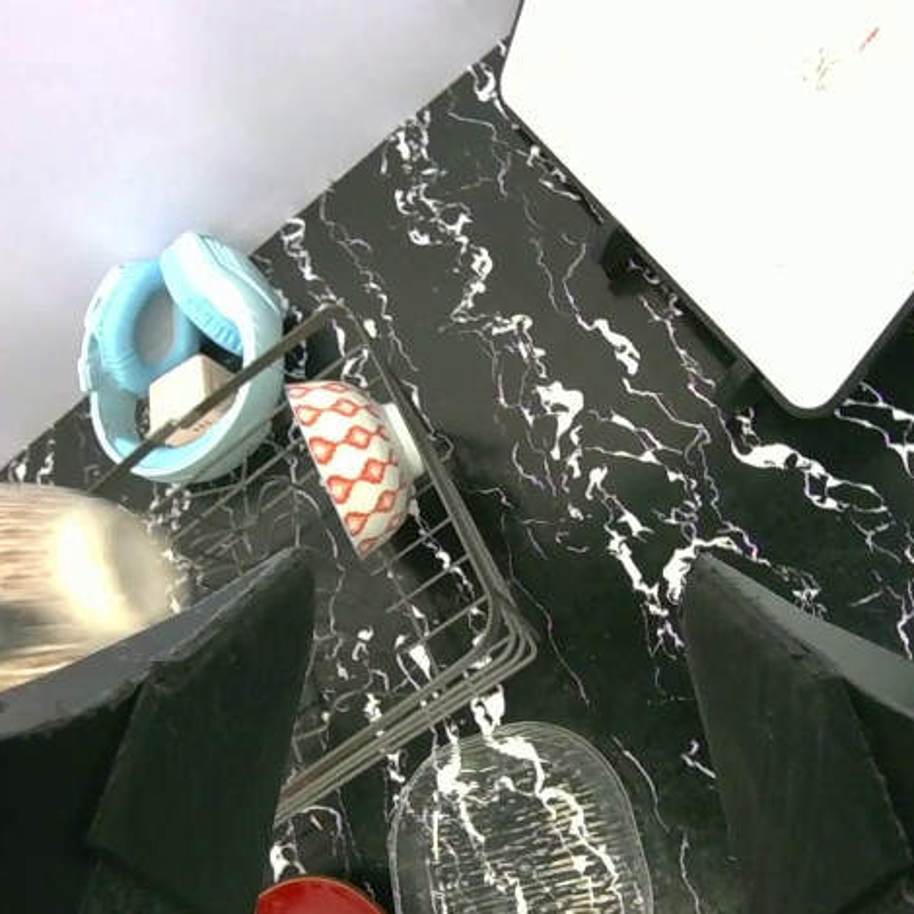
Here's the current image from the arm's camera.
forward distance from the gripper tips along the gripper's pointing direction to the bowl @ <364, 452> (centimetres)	20.3
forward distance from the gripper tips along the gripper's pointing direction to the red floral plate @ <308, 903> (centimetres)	1.3
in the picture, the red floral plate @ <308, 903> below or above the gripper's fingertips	below
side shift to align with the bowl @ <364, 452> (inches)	left by 2.9
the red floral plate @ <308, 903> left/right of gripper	left
